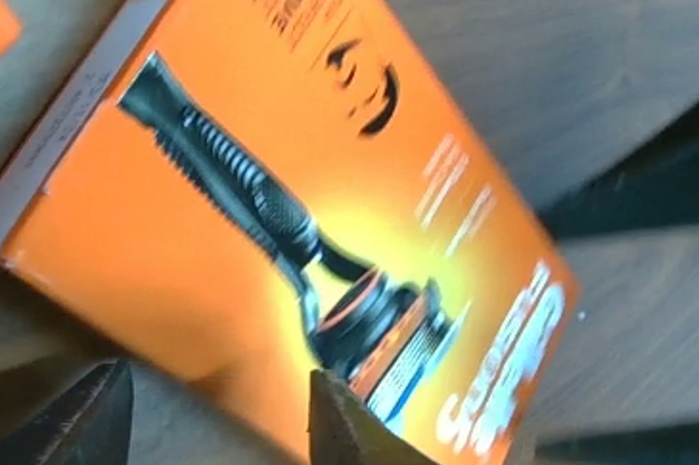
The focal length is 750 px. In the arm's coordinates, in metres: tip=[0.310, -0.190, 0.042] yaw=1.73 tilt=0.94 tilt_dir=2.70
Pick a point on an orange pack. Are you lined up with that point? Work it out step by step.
Orange pack: pixel (253, 188)
Spot straight below the gripper: (192, 376)
Gap right in the image ≈ 0.014 m
Gap up in the image ≈ 0.039 m
Image right, in the arm's axes = (cos(yaw), sin(yaw)) = (cos(1.73), sin(1.73)) = (-0.159, 0.987)
Image up, in the arm's axes = (-sin(yaw), cos(yaw)) = (-0.987, -0.159)
Move = gap right · image right + gap up · image up = 0.014 · (-0.159, 0.987) + 0.039 · (-0.987, -0.159) = (-0.041, 0.008) m
Goal = tip + move = (0.310, -0.190) + (-0.041, 0.008) = (0.269, -0.182) m
Distance to move = √((-0.041)² + 0.008²) = 0.042 m
Lined up (within 0.02 m)? 0.042 ≥ 0.02, so no
